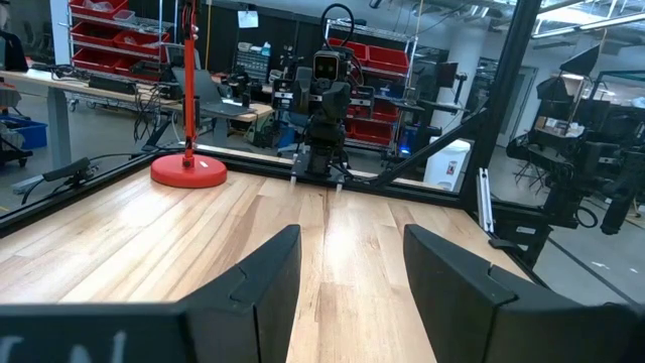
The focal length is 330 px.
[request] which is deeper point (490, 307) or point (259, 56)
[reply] That's point (259, 56).
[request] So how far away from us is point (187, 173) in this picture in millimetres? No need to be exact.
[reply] It's roughly 631 mm from the lens.
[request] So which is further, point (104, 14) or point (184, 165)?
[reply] Point (104, 14) sits farther back.
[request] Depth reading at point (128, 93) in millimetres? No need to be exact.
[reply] Close to 1980 mm.
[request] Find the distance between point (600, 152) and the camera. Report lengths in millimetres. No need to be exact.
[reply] 688 mm, roughly.
